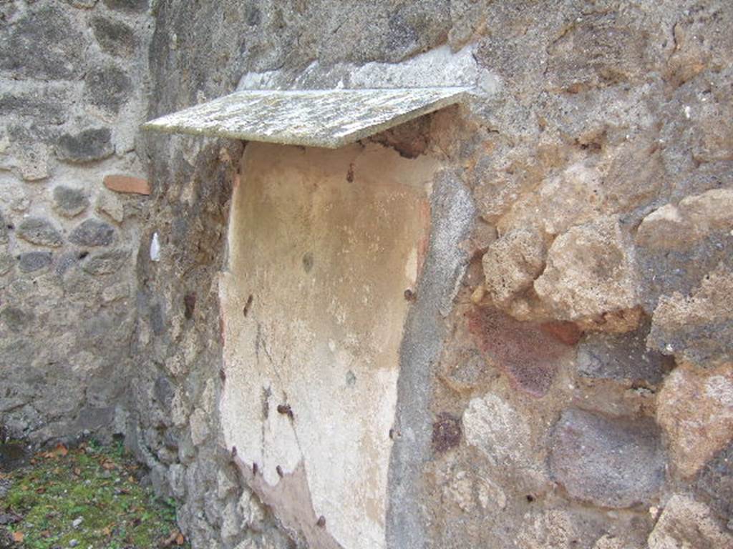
For the volcanic stone block seen at (607, 458), the width is 18 cm.
Straight-line distance, the volcanic stone block seen at (607, 458) to the reddish stone in wall seen at (522, 347): 23 cm.
